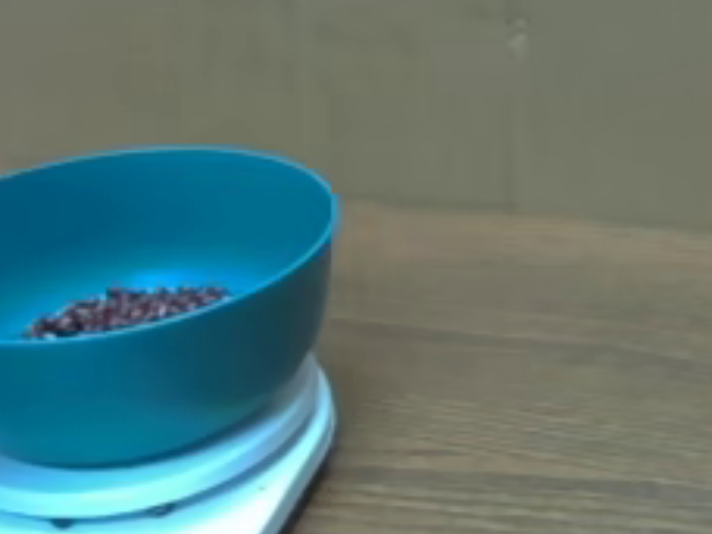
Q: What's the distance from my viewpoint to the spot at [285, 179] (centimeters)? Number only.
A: 44.3
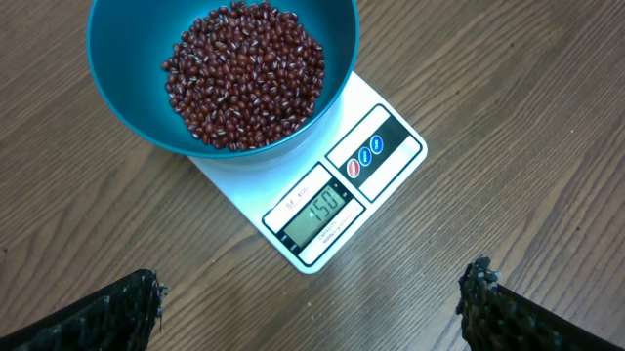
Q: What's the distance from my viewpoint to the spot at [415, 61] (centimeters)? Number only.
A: 30.3
